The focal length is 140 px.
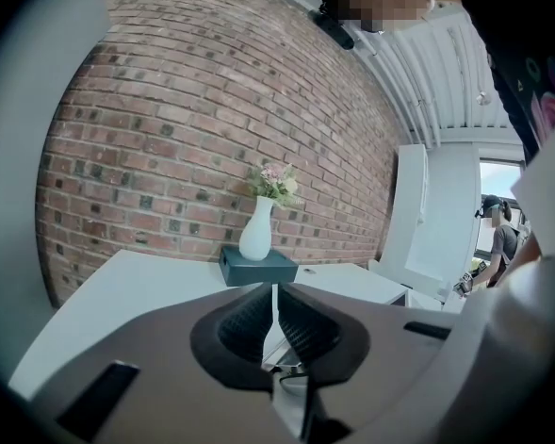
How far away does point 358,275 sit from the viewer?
2.449ft

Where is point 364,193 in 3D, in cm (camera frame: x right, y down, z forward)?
(65.9, -20.9, 97.0)

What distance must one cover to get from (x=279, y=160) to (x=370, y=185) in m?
0.871

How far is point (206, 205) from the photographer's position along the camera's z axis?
46.0 cm

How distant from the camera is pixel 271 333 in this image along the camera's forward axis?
0.260 meters

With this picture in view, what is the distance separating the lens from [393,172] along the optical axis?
49.87 inches

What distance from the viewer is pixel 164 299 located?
250 mm

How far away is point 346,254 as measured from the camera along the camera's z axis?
0.986 meters

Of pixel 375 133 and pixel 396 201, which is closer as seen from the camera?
pixel 375 133

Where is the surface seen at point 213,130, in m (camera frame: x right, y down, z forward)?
(-0.223, -0.316, 0.413)

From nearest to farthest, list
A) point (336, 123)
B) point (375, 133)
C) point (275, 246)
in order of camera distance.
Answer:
1. point (275, 246)
2. point (336, 123)
3. point (375, 133)

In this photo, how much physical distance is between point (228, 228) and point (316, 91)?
829 millimetres

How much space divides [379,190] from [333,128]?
783 mm

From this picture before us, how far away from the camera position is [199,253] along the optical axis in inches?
18.77

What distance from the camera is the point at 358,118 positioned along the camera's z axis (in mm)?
800

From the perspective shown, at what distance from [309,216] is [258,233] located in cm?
35.3

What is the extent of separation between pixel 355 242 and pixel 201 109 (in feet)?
4.027

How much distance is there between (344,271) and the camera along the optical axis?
77.0 centimetres

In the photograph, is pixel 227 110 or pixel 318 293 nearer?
pixel 318 293

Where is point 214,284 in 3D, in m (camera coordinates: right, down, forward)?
(-0.180, 0.181, 0.374)

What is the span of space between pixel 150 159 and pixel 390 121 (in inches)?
81.32

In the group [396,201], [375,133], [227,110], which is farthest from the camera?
[396,201]

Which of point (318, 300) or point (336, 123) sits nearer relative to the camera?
point (318, 300)
